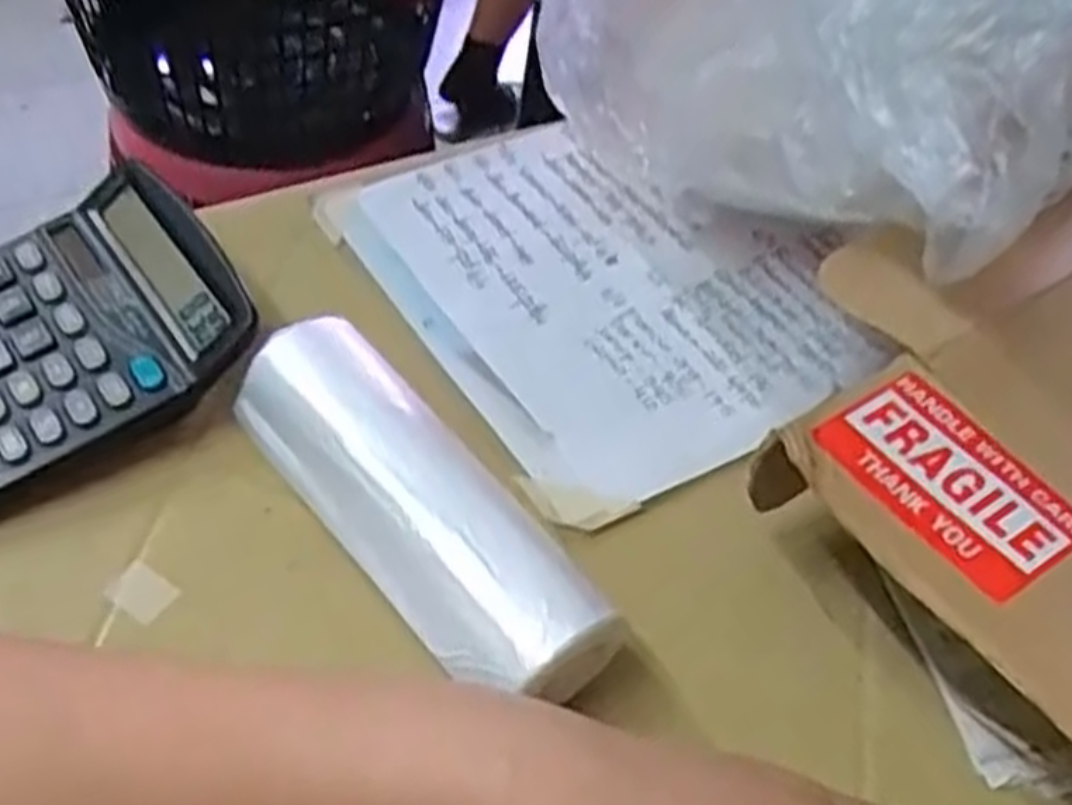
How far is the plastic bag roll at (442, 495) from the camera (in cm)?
36.0
